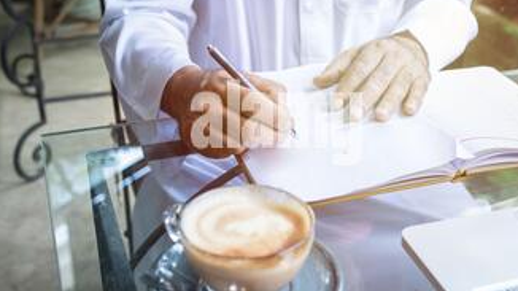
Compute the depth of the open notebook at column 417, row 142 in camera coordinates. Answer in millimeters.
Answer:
1023 mm
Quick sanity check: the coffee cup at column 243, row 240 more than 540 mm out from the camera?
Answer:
yes
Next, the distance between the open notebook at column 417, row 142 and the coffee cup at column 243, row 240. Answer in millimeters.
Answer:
257 mm
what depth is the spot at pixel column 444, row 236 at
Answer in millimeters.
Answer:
940 mm
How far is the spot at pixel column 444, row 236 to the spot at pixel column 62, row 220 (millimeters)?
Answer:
356 mm
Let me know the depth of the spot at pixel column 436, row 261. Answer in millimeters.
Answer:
910 mm
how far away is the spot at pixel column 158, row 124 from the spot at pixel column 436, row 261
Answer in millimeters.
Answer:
370 mm
